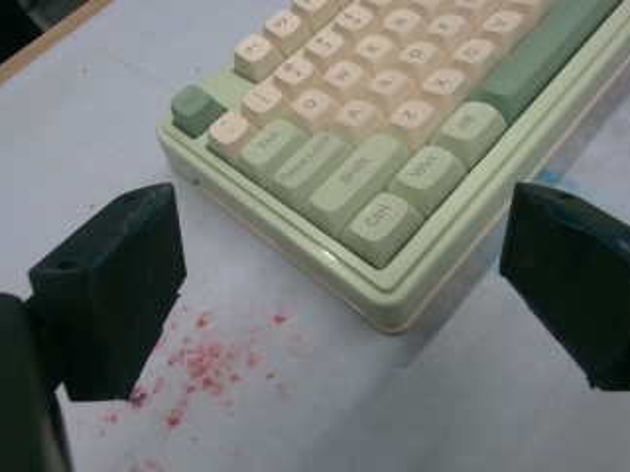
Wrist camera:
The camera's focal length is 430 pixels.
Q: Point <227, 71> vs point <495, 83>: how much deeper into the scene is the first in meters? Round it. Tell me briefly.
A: The depth offset of point <227, 71> relative to point <495, 83> is 0.05m.
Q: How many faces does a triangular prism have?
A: A triangular prism has five faces.
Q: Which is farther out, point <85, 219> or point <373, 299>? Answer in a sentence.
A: Between point <85, 219> and point <373, 299>, the object deeper in the scene is point <85, 219>.
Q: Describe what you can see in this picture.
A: A pale green keyboard with cream and green keys sits on a light surface with red specks, and two dark gripper fingers show at the left and right edges.
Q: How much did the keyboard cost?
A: I can't tell from a photo.
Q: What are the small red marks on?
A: The red marks are on the pale surface beneath the keyboard.
